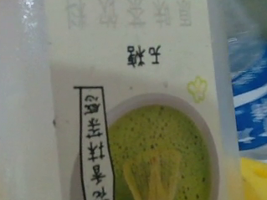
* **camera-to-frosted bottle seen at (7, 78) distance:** 55 millimeters.
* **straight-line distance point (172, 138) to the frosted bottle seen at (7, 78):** 34 millimeters.
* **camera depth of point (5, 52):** 54 millimeters.
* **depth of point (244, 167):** 87 millimeters.
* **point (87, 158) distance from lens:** 60 millimeters.
